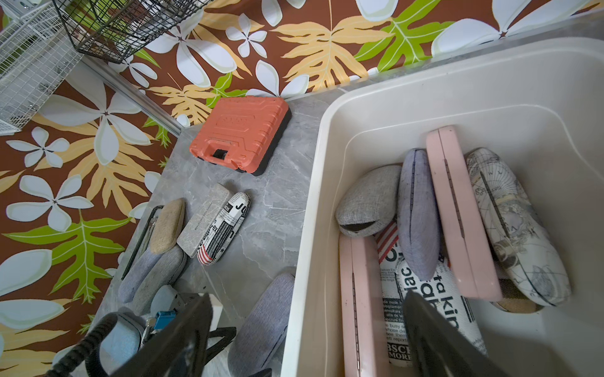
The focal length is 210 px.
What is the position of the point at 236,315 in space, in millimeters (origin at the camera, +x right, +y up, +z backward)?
(-118, -217, -386)

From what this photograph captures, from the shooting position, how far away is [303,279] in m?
0.18

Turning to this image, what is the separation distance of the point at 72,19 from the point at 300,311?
746 mm

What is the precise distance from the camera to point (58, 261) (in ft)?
1.81

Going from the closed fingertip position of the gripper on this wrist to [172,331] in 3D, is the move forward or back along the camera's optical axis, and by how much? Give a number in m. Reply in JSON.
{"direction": "back", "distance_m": 0.022}

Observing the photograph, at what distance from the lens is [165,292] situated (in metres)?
0.44

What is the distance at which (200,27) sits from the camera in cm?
49.4

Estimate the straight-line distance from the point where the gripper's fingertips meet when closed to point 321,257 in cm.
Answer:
10.7

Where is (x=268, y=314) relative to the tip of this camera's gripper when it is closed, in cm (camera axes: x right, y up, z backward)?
(-5.2, -13.4, -23.8)

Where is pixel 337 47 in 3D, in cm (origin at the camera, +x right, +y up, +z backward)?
(8.3, 29.7, -48.0)

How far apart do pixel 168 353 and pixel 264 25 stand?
55.4 cm

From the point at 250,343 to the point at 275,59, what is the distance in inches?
22.12

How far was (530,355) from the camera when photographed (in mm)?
215

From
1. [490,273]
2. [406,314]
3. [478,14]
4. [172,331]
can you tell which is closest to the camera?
[172,331]

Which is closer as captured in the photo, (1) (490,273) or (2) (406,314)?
(2) (406,314)

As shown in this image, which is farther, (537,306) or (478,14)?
(478,14)

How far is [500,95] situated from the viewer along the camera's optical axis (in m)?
0.20

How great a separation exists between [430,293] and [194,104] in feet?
2.62

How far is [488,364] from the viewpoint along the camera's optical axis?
0.06m

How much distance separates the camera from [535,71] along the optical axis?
182mm

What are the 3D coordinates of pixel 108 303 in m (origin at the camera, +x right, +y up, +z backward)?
(-0.508, -0.286, -0.559)

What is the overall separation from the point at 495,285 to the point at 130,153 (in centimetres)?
92.3

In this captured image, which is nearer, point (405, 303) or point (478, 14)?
point (405, 303)

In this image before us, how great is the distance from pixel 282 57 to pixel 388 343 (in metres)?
0.56

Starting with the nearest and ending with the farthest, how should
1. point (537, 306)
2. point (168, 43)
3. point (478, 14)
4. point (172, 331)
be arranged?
point (172, 331) < point (537, 306) < point (478, 14) < point (168, 43)

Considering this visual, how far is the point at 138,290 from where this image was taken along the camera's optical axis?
0.49m

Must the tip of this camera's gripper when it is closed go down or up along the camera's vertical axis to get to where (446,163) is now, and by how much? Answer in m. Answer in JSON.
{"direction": "up", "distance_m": 0.074}
